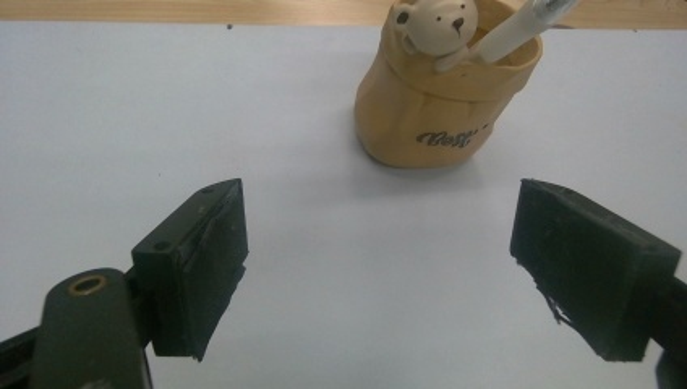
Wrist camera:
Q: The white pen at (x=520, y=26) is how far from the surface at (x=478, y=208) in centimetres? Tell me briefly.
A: Around 10.8 cm, point to point.
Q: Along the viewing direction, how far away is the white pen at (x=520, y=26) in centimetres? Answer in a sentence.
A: The depth is 12.9 cm.
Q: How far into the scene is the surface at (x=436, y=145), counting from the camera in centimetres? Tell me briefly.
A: Around 19.2 cm.
